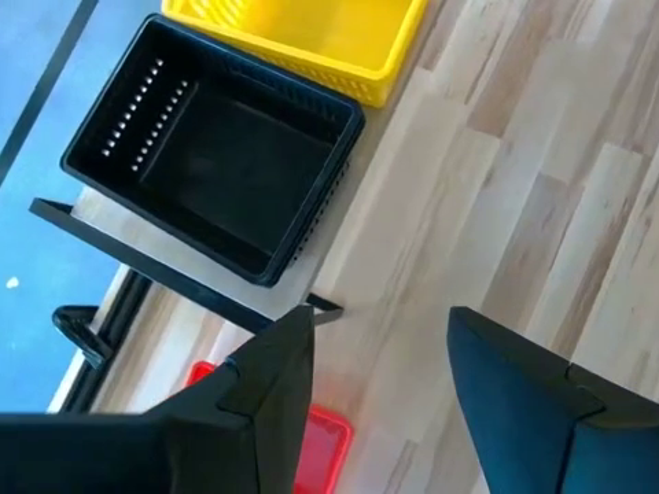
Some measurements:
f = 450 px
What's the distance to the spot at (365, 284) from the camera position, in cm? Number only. 43.3
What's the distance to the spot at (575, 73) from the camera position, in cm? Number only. 42.3
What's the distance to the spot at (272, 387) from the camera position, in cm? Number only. 6.6
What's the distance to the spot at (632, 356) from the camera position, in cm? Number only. 37.1
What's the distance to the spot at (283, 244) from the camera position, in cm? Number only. 23.3
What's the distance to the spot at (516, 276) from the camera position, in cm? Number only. 40.3
